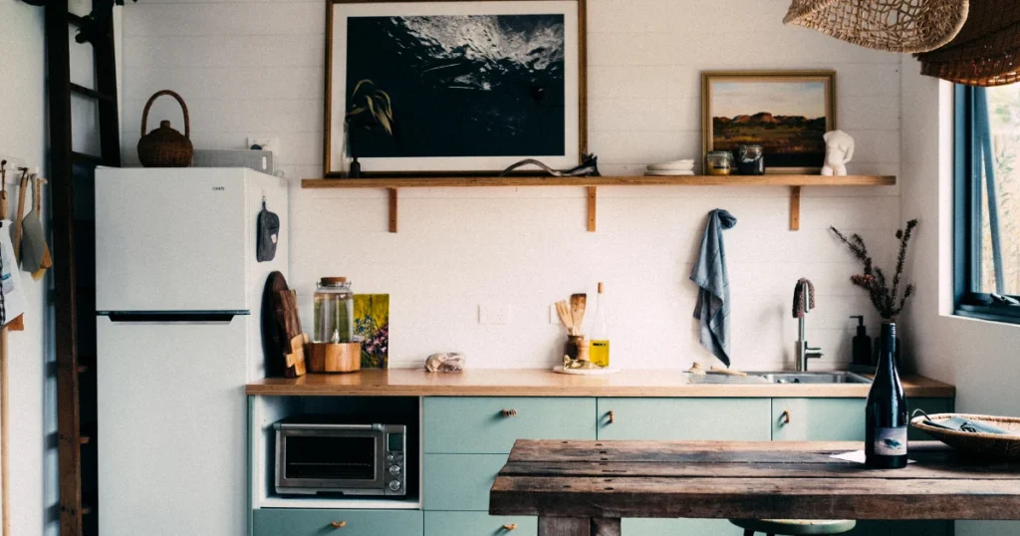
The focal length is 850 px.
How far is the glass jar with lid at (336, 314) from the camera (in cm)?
381.4
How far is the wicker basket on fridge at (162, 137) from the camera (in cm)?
346.7
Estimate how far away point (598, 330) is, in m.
3.814
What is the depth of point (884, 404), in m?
1.934
